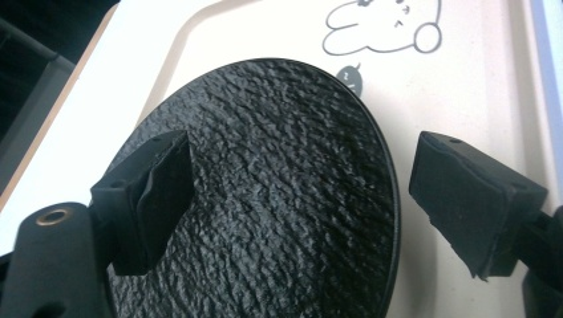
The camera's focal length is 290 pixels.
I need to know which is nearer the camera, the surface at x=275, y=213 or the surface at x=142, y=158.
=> the surface at x=142, y=158
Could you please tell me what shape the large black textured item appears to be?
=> It appears to be round, with a smooth curved edge.
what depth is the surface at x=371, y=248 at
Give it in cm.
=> approximately 10.7 centimeters
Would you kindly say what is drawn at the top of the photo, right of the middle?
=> It is a simple line drawing of a cartoon animal that looks like a bunny.
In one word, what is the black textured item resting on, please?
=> Tray
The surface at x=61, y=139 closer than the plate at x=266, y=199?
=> nope
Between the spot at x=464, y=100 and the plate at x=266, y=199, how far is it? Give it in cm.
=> approximately 10.6 centimeters
